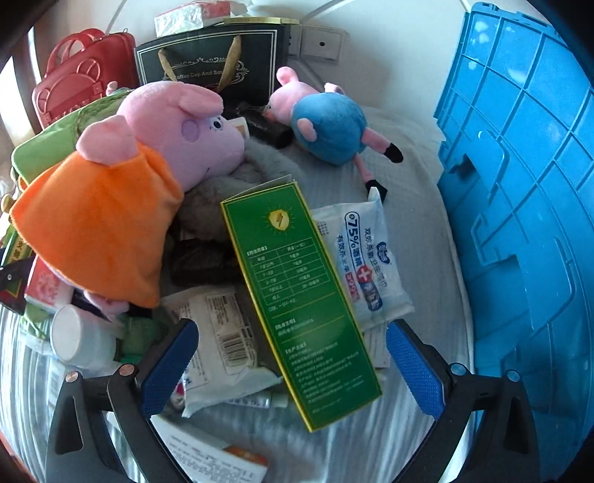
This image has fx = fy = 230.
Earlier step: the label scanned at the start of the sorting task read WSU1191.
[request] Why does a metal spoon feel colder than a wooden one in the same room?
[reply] Metal conducts heat away from your hand faster than wood does, so it feels colder even at the same temperature.
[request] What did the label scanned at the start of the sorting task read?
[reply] The label read WSU1191.
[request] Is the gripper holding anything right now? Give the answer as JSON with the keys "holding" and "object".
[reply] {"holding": false, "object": null}
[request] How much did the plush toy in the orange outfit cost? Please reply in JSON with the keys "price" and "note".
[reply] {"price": null, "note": "The photo doesn't show what the toy cost, so I can't tell."}
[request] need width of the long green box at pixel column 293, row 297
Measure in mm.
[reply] 52 millimetres.
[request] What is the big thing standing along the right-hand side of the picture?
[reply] A blue plastic crate
